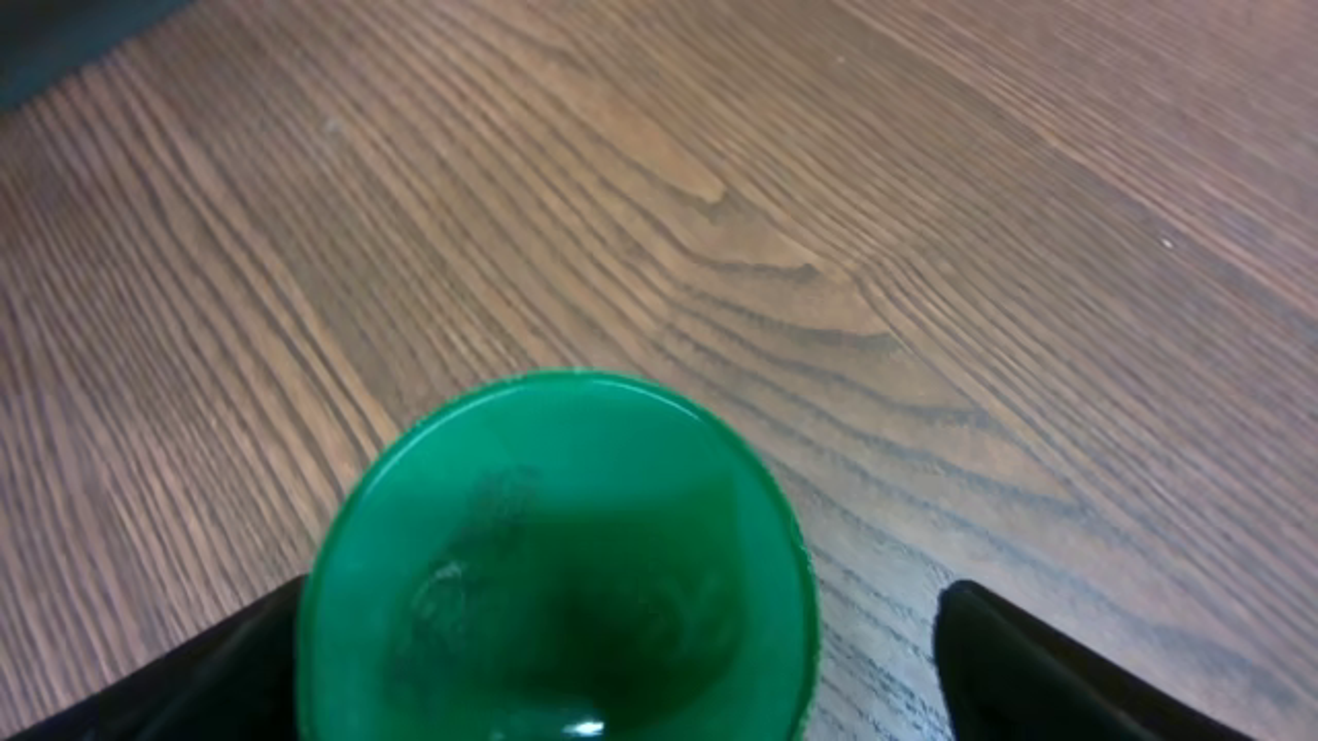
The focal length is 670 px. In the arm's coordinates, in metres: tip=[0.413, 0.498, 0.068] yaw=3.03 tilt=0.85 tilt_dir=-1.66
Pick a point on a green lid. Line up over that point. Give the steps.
Green lid: at (561, 595)
Where the gripper would land: (651, 612)
Offset right in the picture: about -0.010 m
Offset up in the picture: about 0.001 m
Picture right, in the arm's axes = (cos(yaw), sin(yaw)) = (cos(3.03), sin(3.03)) = (-0.994, 0.111)
Picture up, in the arm's axes = (-sin(yaw), cos(yaw)) = (-0.111, -0.994)
Move = offset right * picture right + offset up * picture up = -0.010 * (-0.994, 0.111) + 0.001 * (-0.111, -0.994) = (0.010, -0.002) m
Goal = tip + move = (0.413, 0.498) + (0.010, -0.002) = (0.423, 0.496) m
Distance to move = sqrt(0.010^2 + (-0.002)^2) = 0.010 m
Lined up before moving (within 0.02 m)? 0.010 < 0.02, so yes
